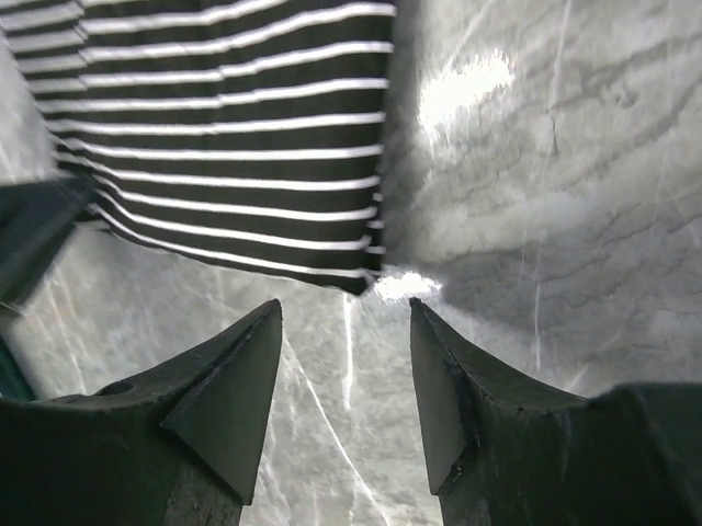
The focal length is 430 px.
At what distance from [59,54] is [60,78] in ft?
0.040

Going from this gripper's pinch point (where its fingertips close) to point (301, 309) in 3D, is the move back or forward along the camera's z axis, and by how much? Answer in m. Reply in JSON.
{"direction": "forward", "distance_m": 0.048}

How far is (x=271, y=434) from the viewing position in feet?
0.801

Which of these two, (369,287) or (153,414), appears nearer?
(153,414)

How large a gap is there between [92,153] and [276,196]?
0.128m

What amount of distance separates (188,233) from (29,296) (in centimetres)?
10.7

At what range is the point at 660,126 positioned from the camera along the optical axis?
10.8 centimetres

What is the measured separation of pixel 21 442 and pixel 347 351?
6.06 inches

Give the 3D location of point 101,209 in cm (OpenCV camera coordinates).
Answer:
(-14.7, -2.9, 24.3)

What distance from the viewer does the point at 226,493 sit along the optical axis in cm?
9.1

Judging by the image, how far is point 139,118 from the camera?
20.0 centimetres

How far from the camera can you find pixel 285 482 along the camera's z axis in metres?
0.253

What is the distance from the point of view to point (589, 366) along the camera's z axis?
137mm

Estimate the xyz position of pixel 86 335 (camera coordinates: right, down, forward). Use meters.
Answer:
(-0.214, 0.059, 0.333)

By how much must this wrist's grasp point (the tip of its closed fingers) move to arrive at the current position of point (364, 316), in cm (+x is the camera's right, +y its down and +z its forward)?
(0.7, 0.5, 3.0)

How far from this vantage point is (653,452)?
31mm

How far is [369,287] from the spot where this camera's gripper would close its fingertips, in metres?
0.026

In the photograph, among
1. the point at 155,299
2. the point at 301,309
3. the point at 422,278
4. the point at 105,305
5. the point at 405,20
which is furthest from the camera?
the point at 105,305

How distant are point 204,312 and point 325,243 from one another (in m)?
0.108

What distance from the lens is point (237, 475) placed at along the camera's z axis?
0.099 meters

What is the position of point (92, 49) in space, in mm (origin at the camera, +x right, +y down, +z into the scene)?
(-128, -101, 204)

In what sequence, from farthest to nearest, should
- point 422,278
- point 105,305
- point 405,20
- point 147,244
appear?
1. point 105,305
2. point 147,244
3. point 422,278
4. point 405,20

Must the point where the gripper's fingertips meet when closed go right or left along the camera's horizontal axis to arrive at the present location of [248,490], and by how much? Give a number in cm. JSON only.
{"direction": "left", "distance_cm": 2.3}

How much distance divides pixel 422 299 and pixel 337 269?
3.6 centimetres

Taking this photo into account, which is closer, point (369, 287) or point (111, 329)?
point (369, 287)

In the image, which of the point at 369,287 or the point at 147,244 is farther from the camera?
the point at 147,244

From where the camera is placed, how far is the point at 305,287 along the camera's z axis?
0.629 feet
